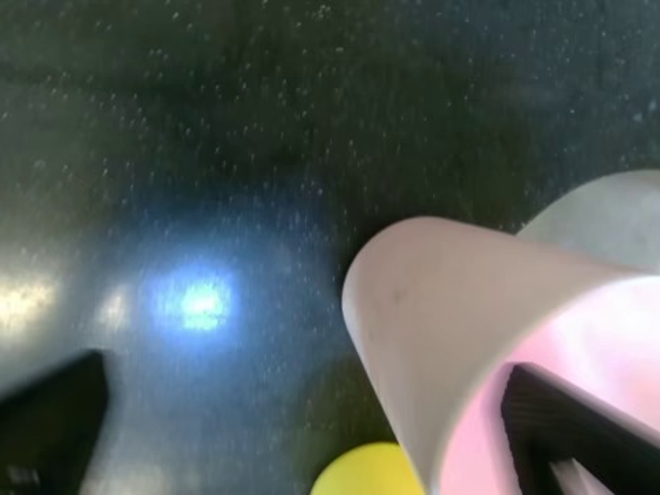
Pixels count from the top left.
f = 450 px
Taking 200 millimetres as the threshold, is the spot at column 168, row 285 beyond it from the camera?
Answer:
No.
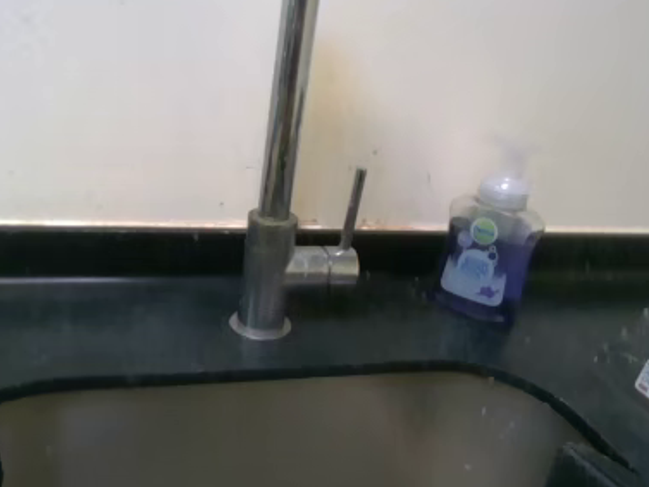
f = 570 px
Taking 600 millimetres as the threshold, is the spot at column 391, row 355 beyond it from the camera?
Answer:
No.
